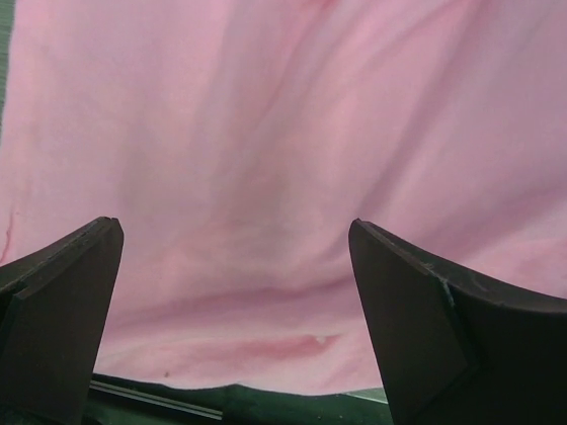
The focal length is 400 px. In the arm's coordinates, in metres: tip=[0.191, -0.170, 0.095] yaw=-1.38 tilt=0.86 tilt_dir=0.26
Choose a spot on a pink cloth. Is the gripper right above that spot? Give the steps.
Pink cloth: at (241, 96)
Spot straight below the gripper: (246, 213)
Gap right in the image ≈ -0.003 m
Gap up in the image ≈ 0.068 m
Image right, in the arm's axes = (cos(yaw), sin(yaw)) = (cos(-1.38), sin(-1.38)) = (0.190, -0.982)
Image up, in the arm's axes = (-sin(yaw), cos(yaw)) = (0.982, 0.190)
Move = gap right · image right + gap up · image up = -0.003 · (0.190, -0.982) + 0.068 · (0.982, 0.190) = (0.066, 0.016) m
Goal = tip + move = (0.191, -0.170) + (0.066, 0.016) = (0.257, -0.154) m
Length of the move = √(0.066² + 0.016²) = 0.068 m
Lined up (within 0.02 m)? 0.068 ≥ 0.02, so no
